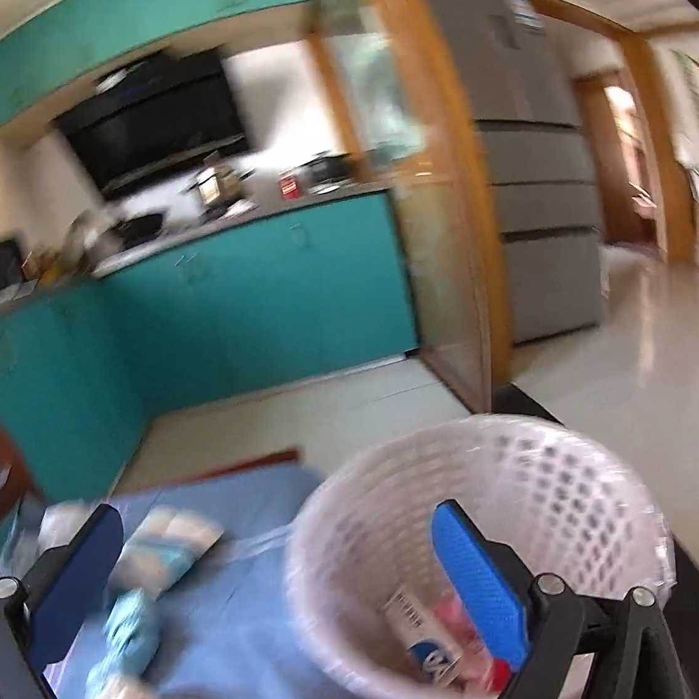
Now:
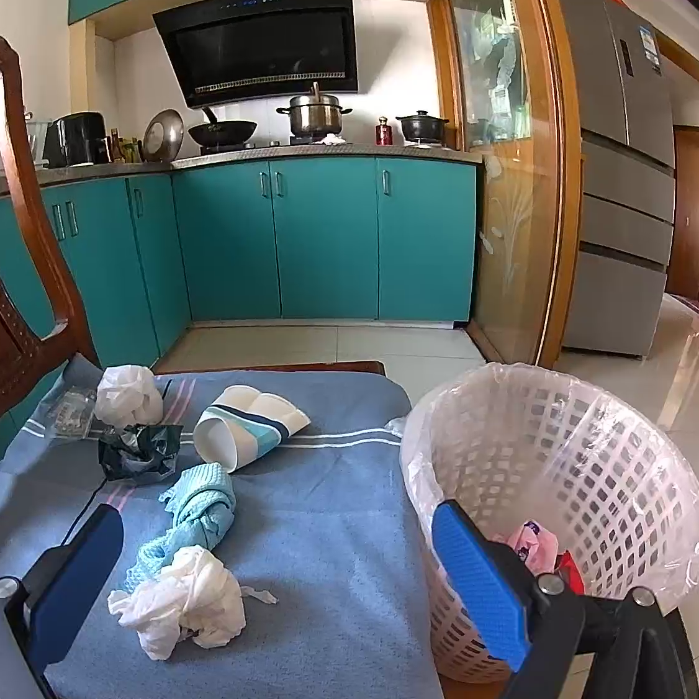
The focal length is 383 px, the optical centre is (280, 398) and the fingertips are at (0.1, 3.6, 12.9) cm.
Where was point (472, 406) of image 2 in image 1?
[377, 480]
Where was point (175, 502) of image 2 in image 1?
[109, 633]
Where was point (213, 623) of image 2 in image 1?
out of view
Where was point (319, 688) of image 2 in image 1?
out of view
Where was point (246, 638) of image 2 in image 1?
out of view
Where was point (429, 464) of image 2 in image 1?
[308, 572]
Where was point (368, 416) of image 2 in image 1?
[277, 515]
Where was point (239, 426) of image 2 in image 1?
[151, 557]
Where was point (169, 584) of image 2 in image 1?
out of view
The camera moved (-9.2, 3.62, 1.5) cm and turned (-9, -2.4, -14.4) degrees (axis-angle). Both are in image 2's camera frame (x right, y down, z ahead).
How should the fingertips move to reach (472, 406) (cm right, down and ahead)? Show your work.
Same point in image 1: (377, 480)
Lens distortion: too large to triangulate
Estimated depth ~ 32.4 cm
Right of the camera ~ 17.7 cm
Down from the camera ~ 0.7 cm
From the fingertips = (right, down, depth) - fingertips = (17.7, 0.7, 32.4) - (0.1, 3.6, 12.9) = (17.6, -2.9, 19.5) cm
Between the fingers? no
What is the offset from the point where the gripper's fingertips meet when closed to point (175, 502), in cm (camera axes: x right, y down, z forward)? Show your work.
Same point in image 1: (109, 633)
Lens distortion: too large to triangulate
Estimated depth ~ 27.0 cm
Right of the camera ~ -7.8 cm
Down from the camera ~ 7.7 cm
From the fingertips = (right, down, depth) - fingertips = (-7.8, 7.7, 27.0) - (0.1, 3.6, 12.9) = (-7.9, 4.1, 14.1) cm
Between the fingers? no
